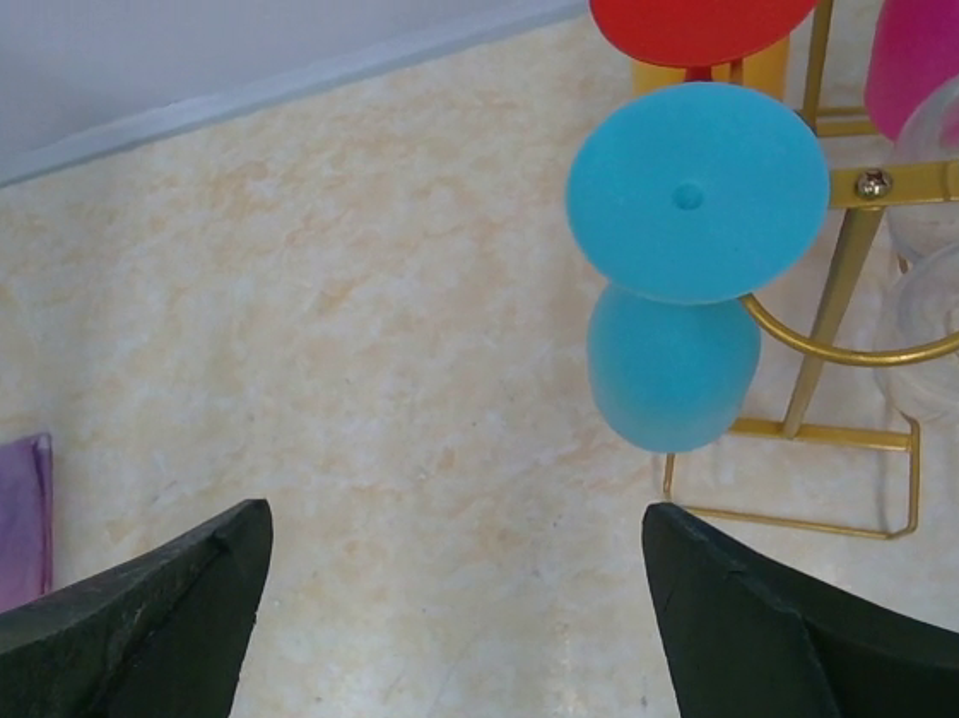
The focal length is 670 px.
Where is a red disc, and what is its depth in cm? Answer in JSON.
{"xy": [658, 33], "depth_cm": 21.2}
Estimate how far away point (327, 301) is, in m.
0.65
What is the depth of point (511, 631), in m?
0.51
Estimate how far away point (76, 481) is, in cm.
69.1
